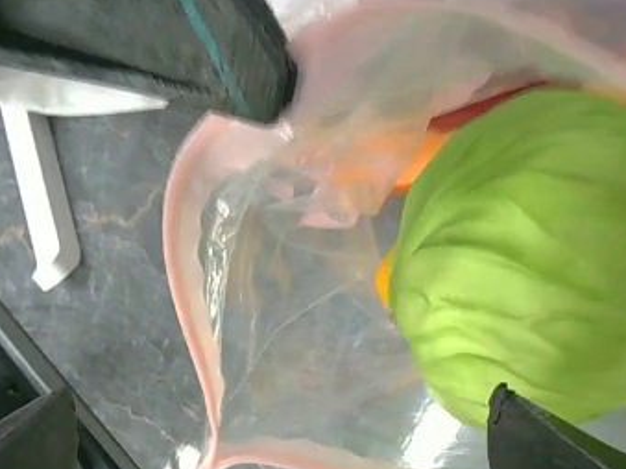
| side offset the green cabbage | 6.6cm to the right |
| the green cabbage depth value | 17.8cm |
